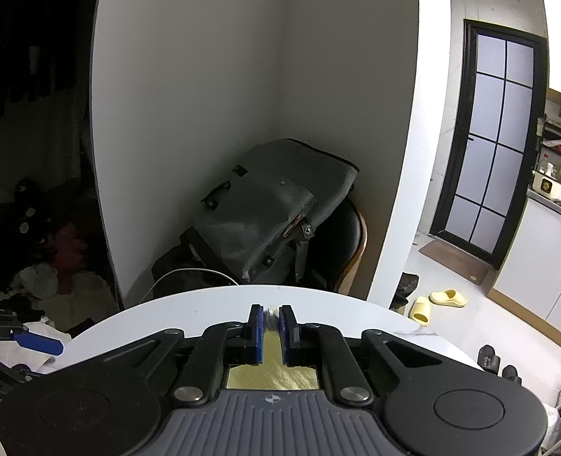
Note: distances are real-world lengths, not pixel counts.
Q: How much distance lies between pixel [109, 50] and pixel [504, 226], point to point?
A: approx. 2538 mm
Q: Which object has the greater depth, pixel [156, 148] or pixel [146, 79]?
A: pixel [156, 148]
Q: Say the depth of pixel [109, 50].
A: approx. 506 mm
